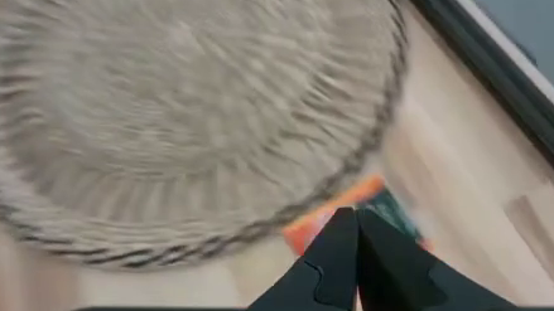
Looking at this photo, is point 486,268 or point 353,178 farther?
point 353,178

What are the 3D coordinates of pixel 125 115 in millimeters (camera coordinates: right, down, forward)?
(-118, -32, 335)

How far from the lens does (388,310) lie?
0.07 metres

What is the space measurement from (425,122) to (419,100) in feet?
0.07

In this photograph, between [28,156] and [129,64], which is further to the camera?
[129,64]

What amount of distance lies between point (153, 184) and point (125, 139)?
47 mm

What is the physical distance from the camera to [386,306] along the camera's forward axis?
0.07m

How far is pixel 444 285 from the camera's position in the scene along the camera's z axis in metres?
0.06

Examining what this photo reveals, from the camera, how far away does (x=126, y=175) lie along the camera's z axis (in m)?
0.31

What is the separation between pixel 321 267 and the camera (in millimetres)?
71

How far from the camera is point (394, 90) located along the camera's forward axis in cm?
31.4

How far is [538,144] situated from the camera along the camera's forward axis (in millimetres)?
276

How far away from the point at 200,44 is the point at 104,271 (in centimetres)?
19.3

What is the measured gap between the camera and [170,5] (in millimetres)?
384

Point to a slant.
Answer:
(388, 209)

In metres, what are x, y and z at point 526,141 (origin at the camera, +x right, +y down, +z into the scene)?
(0.182, -0.010, 0.282)

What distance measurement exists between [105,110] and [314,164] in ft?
0.57

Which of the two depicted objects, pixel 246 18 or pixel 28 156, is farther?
pixel 246 18
